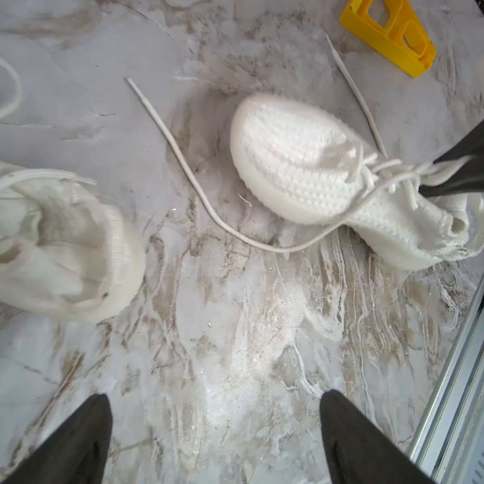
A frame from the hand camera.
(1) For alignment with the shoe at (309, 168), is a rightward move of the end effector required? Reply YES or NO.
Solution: YES.
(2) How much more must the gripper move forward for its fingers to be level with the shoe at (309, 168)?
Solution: 148 mm.
